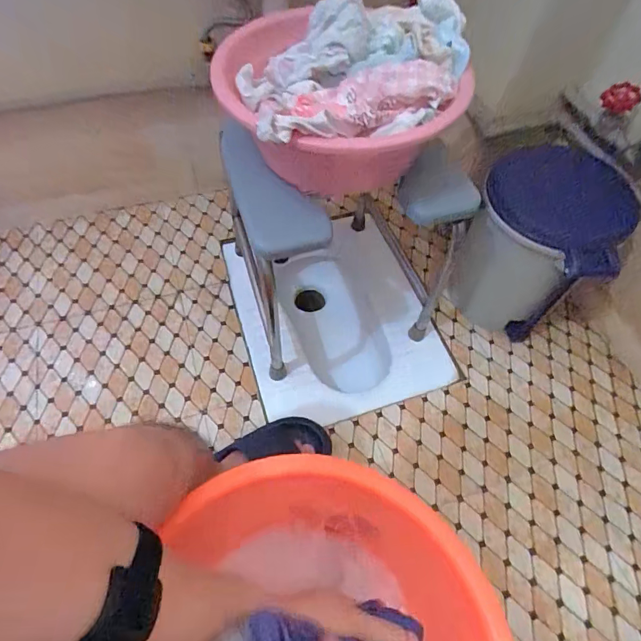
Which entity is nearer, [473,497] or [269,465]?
[269,465]

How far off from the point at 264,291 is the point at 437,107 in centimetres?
34.6

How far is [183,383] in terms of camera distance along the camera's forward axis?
2.716 feet

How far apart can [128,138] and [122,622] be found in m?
0.960

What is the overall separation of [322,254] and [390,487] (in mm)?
760

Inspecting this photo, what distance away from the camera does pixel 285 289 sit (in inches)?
45.51

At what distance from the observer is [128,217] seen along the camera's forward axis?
105.7 centimetres

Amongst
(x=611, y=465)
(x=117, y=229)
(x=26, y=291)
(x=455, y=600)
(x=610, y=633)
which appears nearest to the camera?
(x=455, y=600)

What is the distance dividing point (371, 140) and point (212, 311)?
560 mm

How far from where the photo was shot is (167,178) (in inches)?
39.99

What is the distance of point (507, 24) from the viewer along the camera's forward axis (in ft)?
2.818

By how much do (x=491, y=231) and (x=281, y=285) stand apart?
23.13 inches

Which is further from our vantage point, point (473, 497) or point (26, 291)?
point (26, 291)

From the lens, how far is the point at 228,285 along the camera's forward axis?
96.8 cm

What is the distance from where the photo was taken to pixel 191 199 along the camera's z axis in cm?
106.7

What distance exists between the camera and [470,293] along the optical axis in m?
0.881

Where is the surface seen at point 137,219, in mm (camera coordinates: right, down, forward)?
(-466, -258, 1058)

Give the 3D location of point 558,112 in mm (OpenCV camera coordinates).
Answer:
(481, -421, 838)

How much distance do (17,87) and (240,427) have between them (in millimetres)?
821

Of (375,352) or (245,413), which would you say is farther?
(375,352)

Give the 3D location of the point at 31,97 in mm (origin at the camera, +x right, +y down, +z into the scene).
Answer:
(-593, -458, 852)

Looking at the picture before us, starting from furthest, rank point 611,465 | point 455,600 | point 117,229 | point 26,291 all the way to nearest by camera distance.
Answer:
point 117,229 → point 26,291 → point 611,465 → point 455,600

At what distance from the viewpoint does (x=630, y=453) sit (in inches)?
30.28
